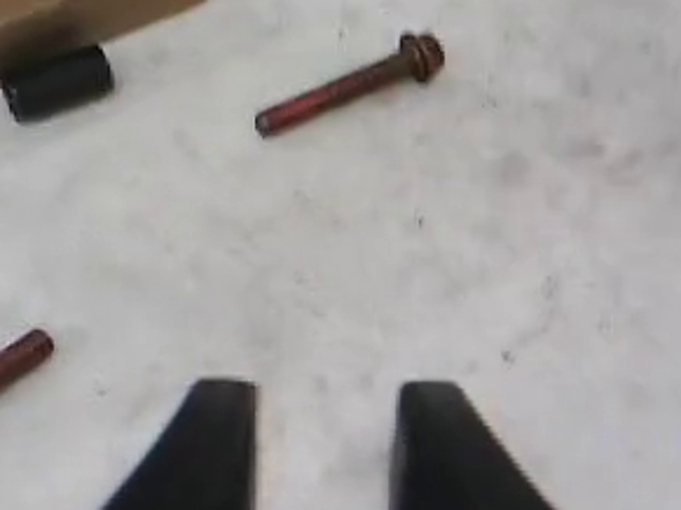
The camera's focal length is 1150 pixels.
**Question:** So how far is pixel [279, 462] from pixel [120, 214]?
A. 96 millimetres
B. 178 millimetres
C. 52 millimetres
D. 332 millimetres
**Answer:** A

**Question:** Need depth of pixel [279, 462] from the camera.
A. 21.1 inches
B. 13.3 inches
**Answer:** B

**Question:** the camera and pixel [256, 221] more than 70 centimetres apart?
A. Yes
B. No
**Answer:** B

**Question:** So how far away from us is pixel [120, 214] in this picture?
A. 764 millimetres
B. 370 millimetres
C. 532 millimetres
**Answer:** B

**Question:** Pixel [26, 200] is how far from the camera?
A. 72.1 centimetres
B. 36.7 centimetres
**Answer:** B

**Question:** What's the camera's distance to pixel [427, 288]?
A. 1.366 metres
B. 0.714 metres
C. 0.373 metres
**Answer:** C

